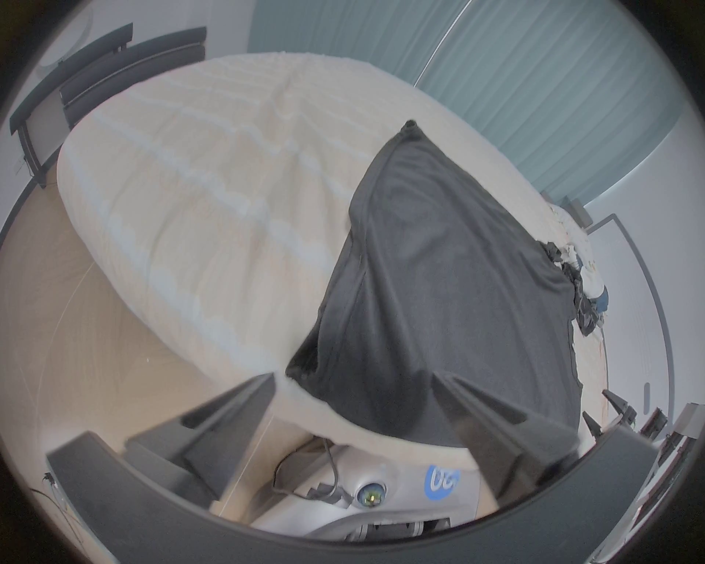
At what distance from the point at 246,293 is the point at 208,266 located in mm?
31

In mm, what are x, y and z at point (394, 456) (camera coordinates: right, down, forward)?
(33, 133, 112)

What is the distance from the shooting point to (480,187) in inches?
11.51

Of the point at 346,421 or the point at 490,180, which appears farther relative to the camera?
the point at 490,180

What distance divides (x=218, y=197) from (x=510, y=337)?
1.006 ft

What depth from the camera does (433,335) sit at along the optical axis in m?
0.133

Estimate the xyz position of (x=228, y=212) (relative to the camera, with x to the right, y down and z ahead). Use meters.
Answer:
(-0.087, -0.049, 0.115)

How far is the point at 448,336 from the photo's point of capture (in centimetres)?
13.8

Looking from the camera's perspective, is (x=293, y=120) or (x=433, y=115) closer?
(x=293, y=120)

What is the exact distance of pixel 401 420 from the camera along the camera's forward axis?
0.344 feet

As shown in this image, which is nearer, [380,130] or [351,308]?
[351,308]

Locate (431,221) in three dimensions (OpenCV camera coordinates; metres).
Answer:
(0.084, -0.064, 0.187)

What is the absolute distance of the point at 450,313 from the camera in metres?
0.147

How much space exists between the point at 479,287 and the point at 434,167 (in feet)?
0.599

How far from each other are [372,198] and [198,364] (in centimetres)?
18.4

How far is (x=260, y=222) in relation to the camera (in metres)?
0.120

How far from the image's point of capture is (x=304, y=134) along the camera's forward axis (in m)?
0.174

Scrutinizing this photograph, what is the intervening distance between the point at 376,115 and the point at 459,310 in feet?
1.145

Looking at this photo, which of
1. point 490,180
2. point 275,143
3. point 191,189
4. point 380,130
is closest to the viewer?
point 191,189

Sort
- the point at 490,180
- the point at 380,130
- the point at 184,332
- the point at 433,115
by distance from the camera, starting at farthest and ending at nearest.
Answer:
the point at 433,115 → the point at 490,180 → the point at 380,130 → the point at 184,332

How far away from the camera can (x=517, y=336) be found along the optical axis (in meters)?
0.176

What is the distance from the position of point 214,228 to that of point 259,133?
0.409 feet

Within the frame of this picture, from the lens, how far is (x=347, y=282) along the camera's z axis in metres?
0.124
